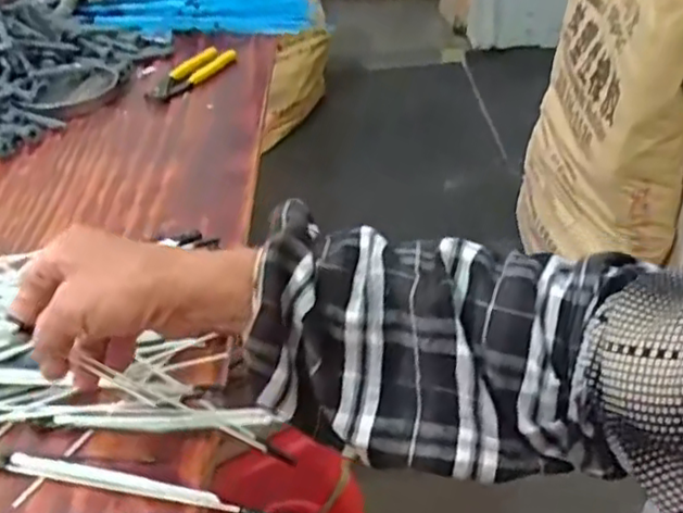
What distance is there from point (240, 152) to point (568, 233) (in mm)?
947

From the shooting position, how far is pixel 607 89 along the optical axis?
1.293m

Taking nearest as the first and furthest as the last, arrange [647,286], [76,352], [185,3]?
1. [647,286]
2. [76,352]
3. [185,3]

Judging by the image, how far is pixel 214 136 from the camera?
0.813 m

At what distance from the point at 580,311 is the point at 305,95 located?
2.170 meters

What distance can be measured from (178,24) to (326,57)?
4.644ft

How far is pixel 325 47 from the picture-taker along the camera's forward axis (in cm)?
247.1

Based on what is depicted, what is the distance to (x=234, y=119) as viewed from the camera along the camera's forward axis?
85.3cm

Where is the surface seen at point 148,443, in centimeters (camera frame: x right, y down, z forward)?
(-12.4, 12.0, 46.7)

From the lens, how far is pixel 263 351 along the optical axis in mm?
367

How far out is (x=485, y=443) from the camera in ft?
1.163

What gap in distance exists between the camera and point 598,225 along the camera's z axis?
1.425 m

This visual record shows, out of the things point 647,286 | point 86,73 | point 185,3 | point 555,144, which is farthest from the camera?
point 555,144

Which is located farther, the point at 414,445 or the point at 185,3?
the point at 185,3

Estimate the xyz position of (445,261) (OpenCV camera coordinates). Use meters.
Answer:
(0.053, 0.003, 0.370)

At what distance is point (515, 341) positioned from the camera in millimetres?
346

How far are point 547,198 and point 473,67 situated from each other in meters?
1.353

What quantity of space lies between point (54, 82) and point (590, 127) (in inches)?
36.96

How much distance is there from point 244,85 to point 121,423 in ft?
1.889

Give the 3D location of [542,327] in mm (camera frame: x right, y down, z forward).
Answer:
(96, 34, 344)

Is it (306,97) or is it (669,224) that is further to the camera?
(306,97)

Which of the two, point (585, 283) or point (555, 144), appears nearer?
point (585, 283)

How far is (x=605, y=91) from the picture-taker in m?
1.300
